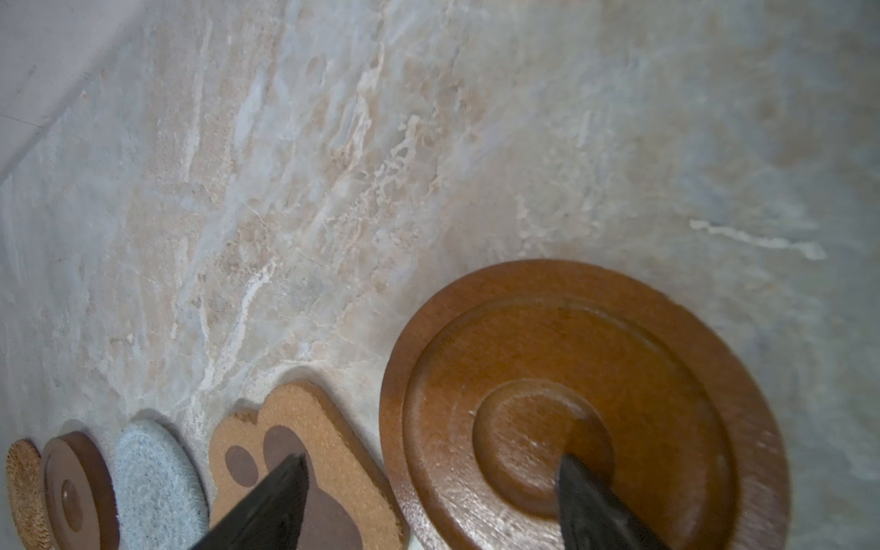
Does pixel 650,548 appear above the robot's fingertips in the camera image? No
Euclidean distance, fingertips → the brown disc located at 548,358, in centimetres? Approx. 5.1 centimetres
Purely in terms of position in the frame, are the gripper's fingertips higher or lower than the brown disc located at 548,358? Lower
